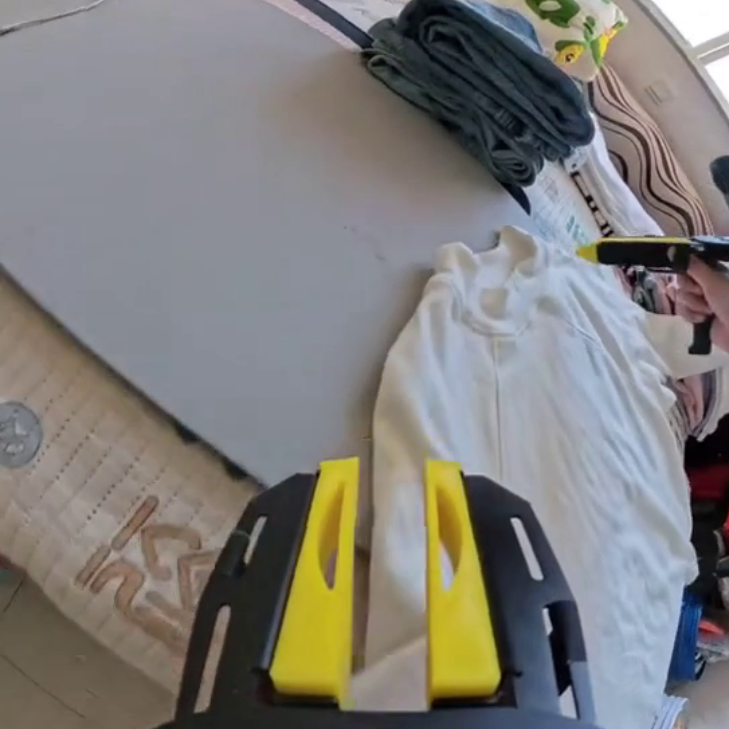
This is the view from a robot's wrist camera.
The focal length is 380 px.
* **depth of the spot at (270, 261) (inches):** 8.8
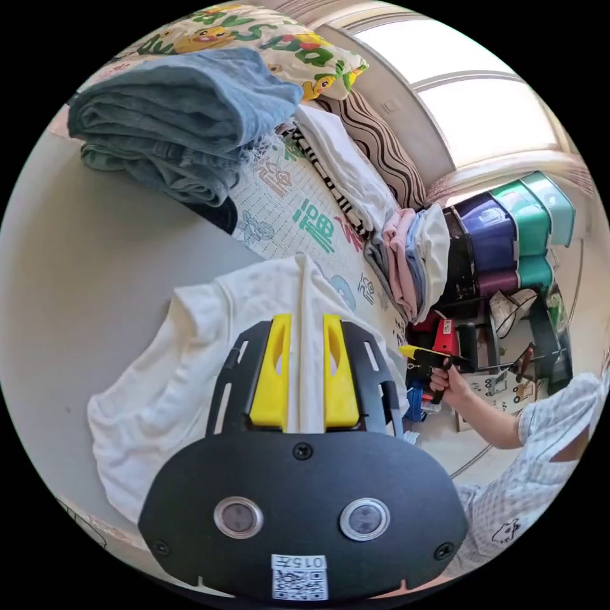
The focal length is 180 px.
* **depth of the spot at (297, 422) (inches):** 8.9
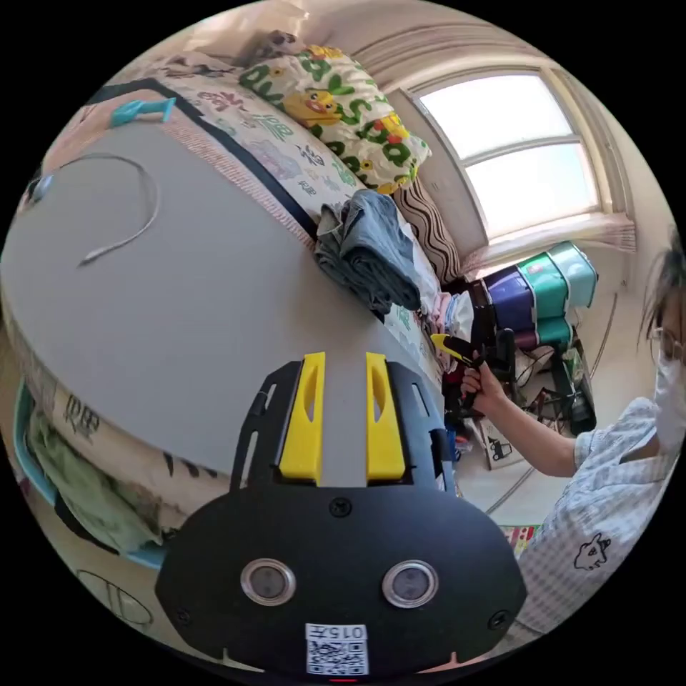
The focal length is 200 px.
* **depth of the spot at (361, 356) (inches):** 20.5
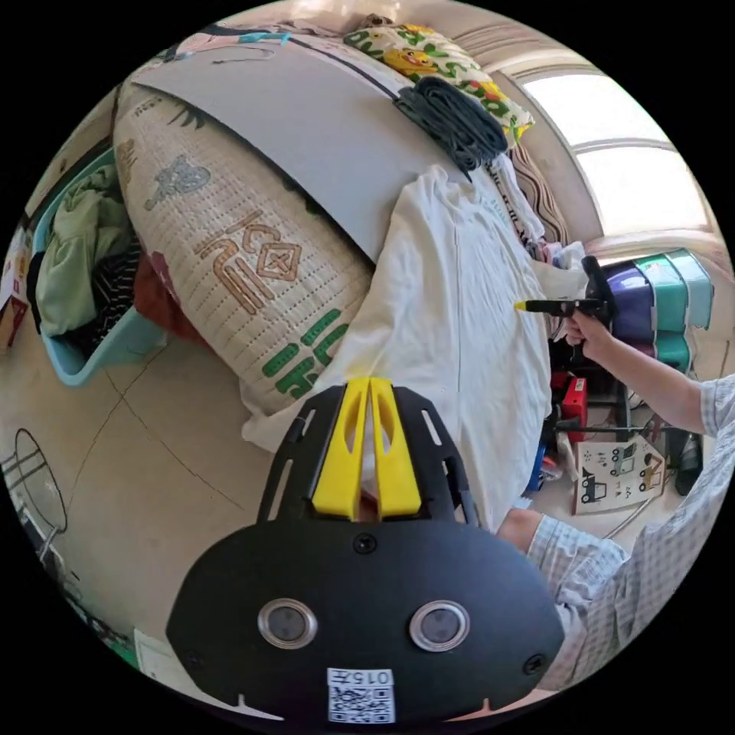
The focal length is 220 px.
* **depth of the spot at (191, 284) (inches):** 4.8
